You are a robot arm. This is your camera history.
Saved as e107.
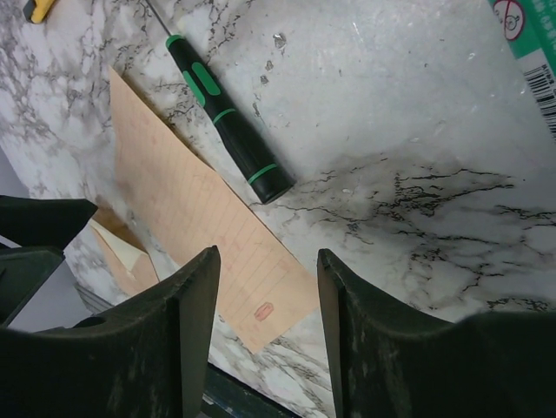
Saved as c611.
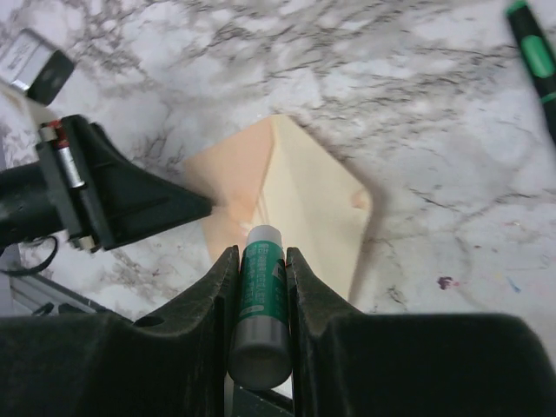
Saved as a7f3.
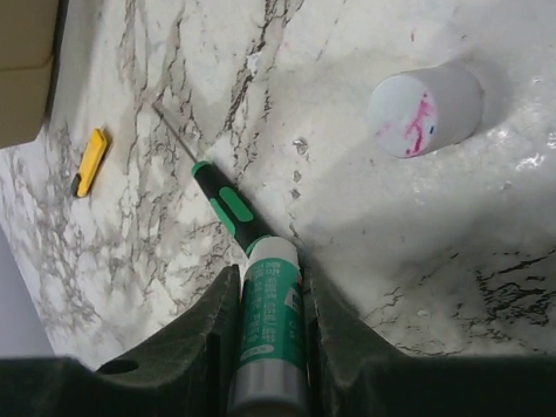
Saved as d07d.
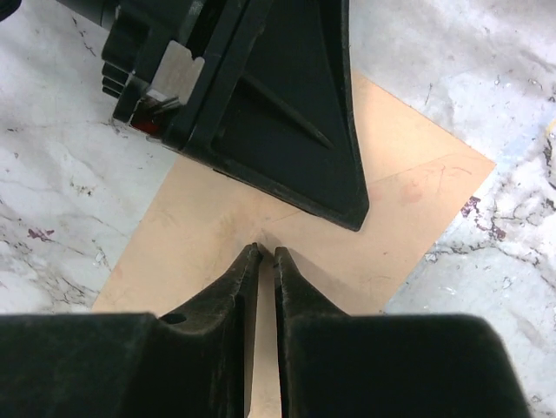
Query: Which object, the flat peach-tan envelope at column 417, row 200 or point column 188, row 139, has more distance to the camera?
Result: flat peach-tan envelope at column 417, row 200
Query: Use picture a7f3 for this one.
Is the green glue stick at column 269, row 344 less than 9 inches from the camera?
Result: yes
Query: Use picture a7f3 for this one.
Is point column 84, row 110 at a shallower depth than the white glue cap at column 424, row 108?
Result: no
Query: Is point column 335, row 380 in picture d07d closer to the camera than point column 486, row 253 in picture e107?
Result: yes
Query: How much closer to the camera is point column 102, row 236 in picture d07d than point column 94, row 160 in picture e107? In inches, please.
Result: 7.1
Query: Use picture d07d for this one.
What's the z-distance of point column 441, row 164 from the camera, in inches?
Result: 5.4
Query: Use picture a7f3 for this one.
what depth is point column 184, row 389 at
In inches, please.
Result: 2.5
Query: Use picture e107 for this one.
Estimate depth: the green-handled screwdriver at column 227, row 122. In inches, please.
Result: 6.5
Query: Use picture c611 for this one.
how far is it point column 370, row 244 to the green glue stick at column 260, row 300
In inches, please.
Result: 5.6
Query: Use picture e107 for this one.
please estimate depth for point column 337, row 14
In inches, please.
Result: 4.7
